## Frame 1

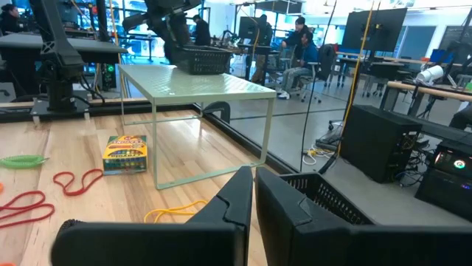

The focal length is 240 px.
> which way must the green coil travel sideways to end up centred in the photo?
right
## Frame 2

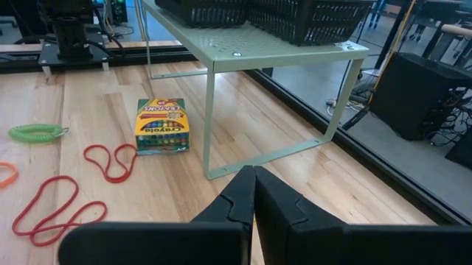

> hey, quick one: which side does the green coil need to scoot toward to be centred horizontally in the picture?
right
